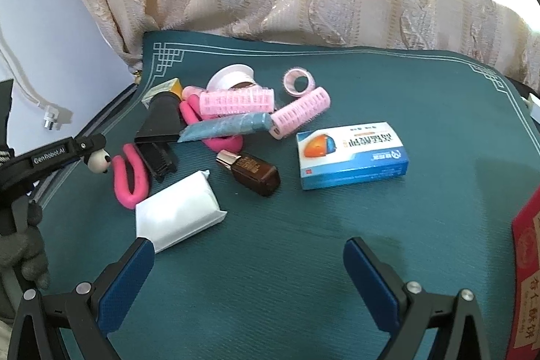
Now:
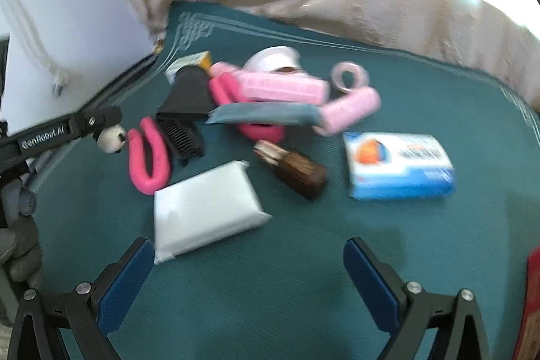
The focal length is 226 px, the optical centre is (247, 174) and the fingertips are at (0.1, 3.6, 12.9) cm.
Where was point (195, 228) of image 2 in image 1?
[168, 230]
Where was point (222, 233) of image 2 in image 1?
[189, 232]
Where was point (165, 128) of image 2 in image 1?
[143, 151]
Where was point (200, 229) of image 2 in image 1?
[172, 230]
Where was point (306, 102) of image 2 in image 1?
[258, 111]
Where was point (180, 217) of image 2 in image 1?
[156, 223]
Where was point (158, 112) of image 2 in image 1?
[136, 137]
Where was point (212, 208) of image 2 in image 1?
[180, 212]
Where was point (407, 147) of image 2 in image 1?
[356, 136]
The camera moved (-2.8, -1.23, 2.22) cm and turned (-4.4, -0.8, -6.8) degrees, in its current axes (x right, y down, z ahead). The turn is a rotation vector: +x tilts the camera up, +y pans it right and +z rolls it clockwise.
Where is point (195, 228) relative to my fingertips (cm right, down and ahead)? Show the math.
Match in image 1: (168, 230)
Lens distortion: too large to triangulate
Estimated depth: about 13.8 cm
Right of the camera: about -3.3 cm
Down from the camera: about 3.4 cm
Offset = (right, down, depth) - fingertips = (-3.3, 3.4, 13.8) - (0.1, 3.6, 12.9) = (-3.4, -0.2, 0.9) cm
Between the fingers? maybe
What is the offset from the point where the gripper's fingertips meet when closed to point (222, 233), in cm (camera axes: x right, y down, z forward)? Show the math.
Match in image 1: (189, 232)
Lens distortion: small
Without the rotation = (189, 232) rotated by (4.4, 0.8, 6.8) degrees = (188, 207)
Shift in x = 188 - 222 = -34 px
Pixels from centre = 188 - 247 = -59 px
Depth = (focal length * move right - pixels from centre * move ahead) / shift = (226 * (-2.8) - (-59) * 2.22) / (-34) = (-632.8 - (-130.98)) / (-34) = -501.82 / (-34) = 14.8 cm
Right of the camera: about -1.7 cm
Down from the camera: about 4.0 cm
Offset = (right, down, depth) - fingertips = (-1.7, 4.0, 14.8) - (0.1, 3.6, 12.9) = (-1.8, 0.4, 1.9) cm
Between the fingers? no
